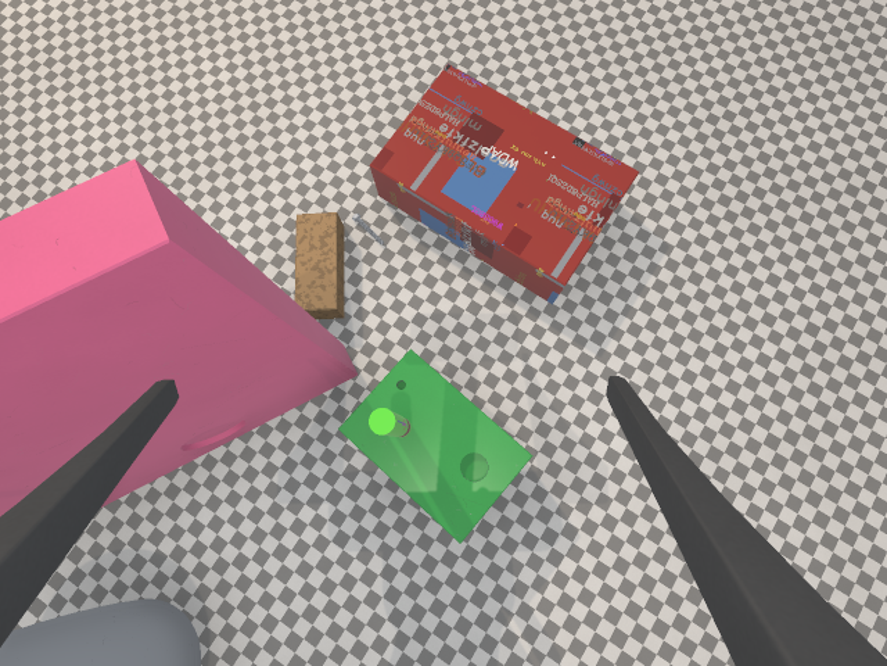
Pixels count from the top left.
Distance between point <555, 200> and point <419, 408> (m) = 0.14 m
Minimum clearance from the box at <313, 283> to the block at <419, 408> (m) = 0.05 m
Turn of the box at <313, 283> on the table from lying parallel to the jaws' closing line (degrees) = 88°
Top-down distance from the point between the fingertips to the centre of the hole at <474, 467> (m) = 0.03 m
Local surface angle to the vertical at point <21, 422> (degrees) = 0°
